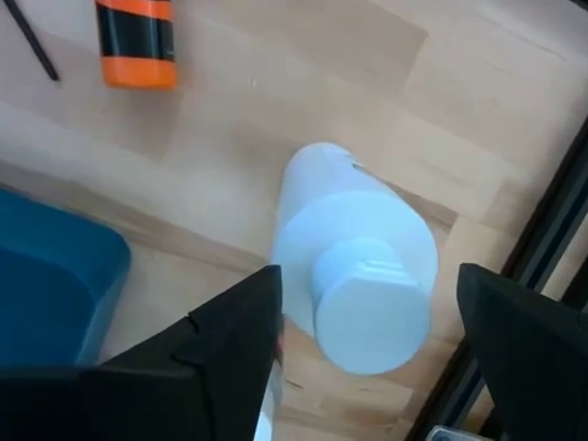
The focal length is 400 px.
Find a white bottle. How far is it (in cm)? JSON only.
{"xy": [356, 257], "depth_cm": 9.8}
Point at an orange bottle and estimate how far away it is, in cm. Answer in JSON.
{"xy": [135, 19], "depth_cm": 18.4}
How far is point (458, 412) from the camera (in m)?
0.284
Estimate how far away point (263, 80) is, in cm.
22.6
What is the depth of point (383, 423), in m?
0.298
